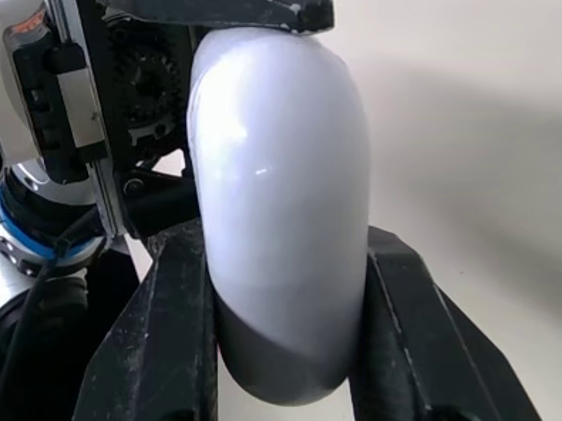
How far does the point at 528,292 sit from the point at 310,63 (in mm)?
196

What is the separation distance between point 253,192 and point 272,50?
1.7cm

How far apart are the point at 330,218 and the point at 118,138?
0.280ft

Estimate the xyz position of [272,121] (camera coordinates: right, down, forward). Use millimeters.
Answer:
(-1, -10, 63)

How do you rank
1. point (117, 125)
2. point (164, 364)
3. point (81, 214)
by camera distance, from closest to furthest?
point (164, 364) → point (117, 125) → point (81, 214)

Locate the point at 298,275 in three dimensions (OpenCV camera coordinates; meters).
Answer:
(0.002, 0.008, 0.066)

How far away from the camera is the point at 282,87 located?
0.210ft

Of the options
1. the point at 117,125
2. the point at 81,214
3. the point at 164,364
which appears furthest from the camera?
the point at 81,214

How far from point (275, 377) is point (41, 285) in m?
0.24

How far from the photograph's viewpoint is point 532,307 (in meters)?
0.23

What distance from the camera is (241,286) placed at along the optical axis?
0.07 metres

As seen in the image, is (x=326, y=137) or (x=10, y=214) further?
(x=10, y=214)

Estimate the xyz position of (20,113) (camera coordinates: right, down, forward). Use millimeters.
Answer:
(-69, -26, 141)

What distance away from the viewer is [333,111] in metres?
0.07

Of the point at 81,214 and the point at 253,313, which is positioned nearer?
the point at 253,313

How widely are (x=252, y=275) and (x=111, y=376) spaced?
19 millimetres

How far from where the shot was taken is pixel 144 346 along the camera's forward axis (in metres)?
0.06

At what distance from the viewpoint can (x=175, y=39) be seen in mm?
137

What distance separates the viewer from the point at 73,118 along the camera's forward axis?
0.430ft

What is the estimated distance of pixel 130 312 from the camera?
2.68 inches

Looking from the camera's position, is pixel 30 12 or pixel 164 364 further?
pixel 30 12

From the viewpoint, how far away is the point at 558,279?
226 mm

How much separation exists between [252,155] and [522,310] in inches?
7.82
